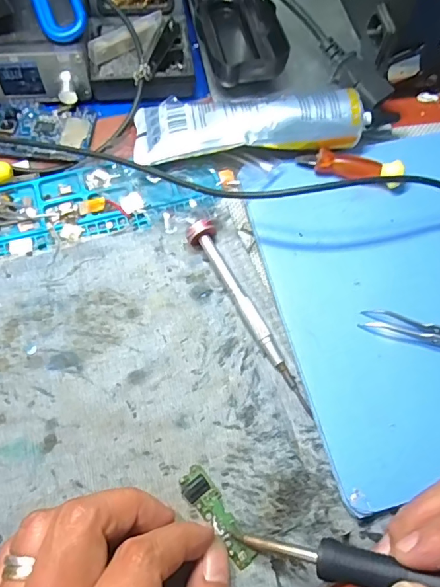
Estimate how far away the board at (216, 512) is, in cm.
22.2
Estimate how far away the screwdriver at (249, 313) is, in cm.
25.6
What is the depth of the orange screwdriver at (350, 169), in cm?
29.5
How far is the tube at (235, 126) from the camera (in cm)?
29.6
